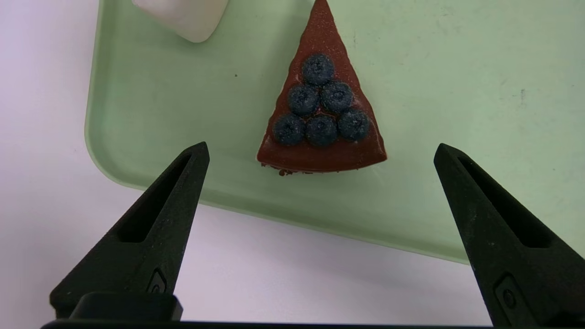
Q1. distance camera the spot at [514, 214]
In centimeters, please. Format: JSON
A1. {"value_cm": 8.3}

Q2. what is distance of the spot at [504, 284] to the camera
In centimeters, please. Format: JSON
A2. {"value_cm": 7.4}

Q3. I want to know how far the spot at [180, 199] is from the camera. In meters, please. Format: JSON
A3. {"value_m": 0.091}

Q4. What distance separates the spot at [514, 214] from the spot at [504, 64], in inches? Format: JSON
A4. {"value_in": 5.7}

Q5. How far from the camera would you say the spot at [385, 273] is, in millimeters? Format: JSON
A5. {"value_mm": 208}

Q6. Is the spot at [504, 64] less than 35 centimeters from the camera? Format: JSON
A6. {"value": true}

